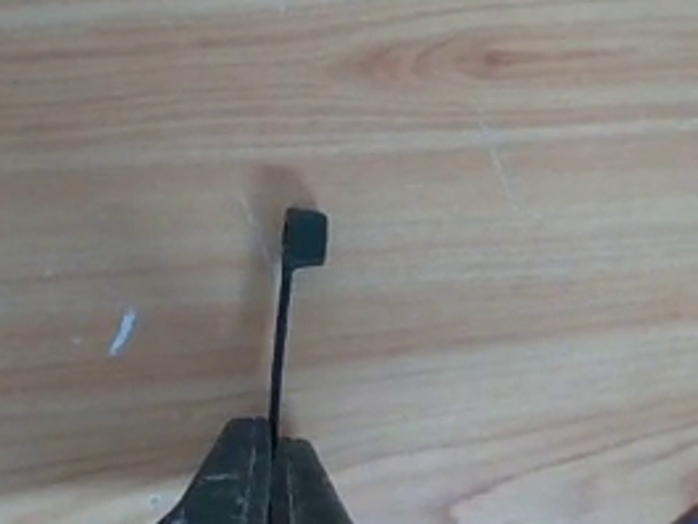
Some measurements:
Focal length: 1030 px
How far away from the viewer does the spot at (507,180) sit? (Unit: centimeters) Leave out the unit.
15.1
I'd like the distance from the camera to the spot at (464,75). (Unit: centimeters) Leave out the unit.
14.7
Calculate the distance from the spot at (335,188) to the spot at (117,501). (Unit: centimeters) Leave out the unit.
5.6
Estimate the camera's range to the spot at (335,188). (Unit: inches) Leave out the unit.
5.7
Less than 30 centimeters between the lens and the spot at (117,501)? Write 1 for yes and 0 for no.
1
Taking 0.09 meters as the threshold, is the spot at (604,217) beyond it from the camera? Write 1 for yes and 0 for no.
1
